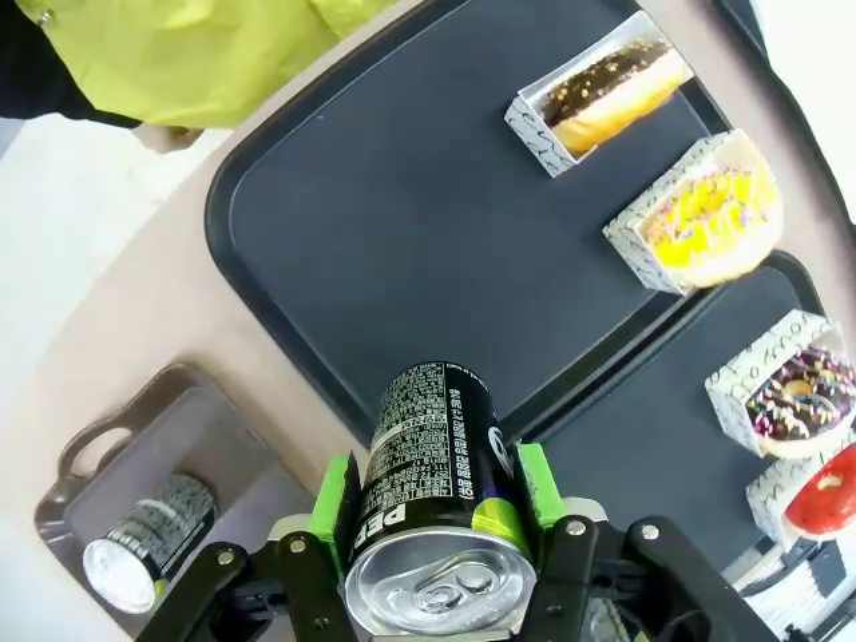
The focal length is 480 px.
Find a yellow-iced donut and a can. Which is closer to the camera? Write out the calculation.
Yellow-iced donut: pixel (712, 234), depth ≈ 22.3 cm
Can: pixel (442, 567), depth ≈ 10.3 cm
Compare the depths: 10.3 < 22.3
Answer: can
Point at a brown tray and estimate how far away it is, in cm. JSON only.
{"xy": [182, 424], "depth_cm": 32.0}
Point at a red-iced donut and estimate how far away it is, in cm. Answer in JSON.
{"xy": [821, 508], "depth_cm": 28.0}
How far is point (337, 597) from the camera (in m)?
0.08
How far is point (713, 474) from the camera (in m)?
0.34
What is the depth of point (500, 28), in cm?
27.2
